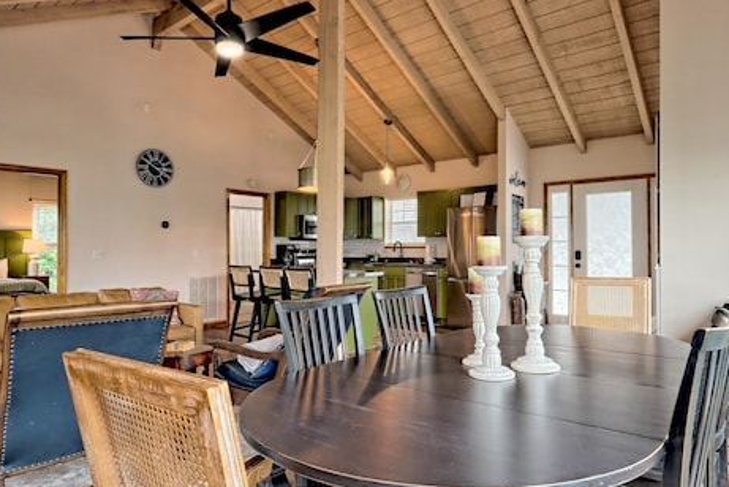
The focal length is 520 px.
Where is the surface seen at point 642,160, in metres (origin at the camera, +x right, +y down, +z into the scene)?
(3.50, -1.05, 6.57)

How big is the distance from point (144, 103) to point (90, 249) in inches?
78.6

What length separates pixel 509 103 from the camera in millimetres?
6585

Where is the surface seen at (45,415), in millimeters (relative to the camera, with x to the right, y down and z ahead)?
(-1409, 756, 2308)

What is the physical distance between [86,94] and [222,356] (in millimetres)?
4438

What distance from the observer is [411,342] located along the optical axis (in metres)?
2.45

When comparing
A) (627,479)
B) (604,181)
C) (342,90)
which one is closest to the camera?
(627,479)

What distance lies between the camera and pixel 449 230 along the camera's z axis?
7.54 metres

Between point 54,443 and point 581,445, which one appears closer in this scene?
point 581,445

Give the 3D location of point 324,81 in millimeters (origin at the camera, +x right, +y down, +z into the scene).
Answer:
(-339, -1390, 4439)

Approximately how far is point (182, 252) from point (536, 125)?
507 centimetres

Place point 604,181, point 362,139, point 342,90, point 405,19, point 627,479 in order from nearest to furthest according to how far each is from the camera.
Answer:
point 627,479 → point 342,90 → point 405,19 → point 604,181 → point 362,139

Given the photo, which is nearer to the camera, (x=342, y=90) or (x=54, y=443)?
(x=54, y=443)

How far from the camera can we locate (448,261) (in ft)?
25.1

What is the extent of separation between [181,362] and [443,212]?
216 inches

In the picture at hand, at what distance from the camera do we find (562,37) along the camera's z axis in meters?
5.35

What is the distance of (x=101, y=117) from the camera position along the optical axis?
635cm

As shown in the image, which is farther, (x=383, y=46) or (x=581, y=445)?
(x=383, y=46)

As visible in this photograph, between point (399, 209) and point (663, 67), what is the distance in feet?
18.8

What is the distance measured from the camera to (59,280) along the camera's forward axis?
5.91 metres

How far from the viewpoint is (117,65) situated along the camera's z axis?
6.48 meters

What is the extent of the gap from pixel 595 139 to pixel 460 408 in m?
6.40

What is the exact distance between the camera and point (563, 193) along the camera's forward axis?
7259mm
